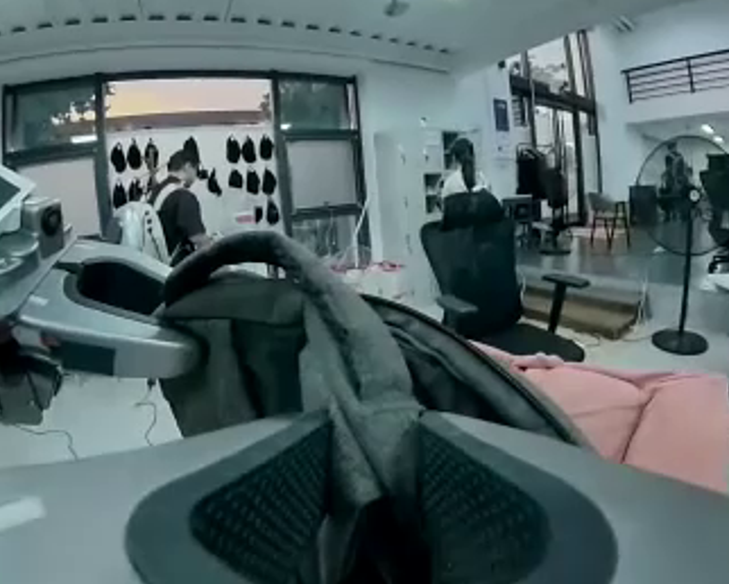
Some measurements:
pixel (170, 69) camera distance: 8.7 feet
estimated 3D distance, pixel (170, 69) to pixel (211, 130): 2.4 feet
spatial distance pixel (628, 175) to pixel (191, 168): 27.6 feet
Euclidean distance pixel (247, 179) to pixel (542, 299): 10.2 feet
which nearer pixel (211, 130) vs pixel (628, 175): pixel (211, 130)
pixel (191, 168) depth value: 9.8 feet
